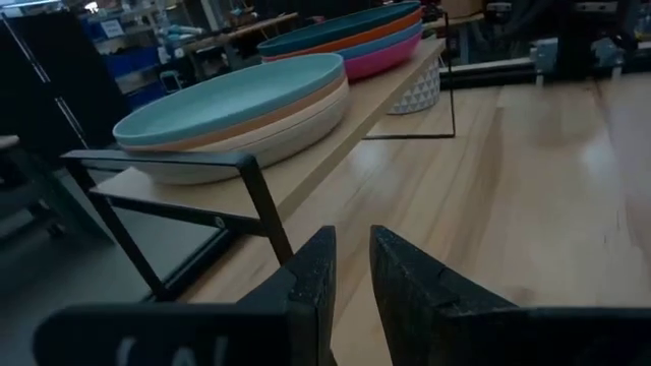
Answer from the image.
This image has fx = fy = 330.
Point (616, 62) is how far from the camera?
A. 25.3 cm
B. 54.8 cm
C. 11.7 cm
B
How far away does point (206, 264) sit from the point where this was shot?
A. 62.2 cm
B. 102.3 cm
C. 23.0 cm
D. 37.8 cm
D
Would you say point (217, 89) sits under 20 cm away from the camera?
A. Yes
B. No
B
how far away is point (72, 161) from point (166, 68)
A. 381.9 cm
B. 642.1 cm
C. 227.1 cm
A
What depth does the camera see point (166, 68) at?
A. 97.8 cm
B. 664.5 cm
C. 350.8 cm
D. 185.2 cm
C
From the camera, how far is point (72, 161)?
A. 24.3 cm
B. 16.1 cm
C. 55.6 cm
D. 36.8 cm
A
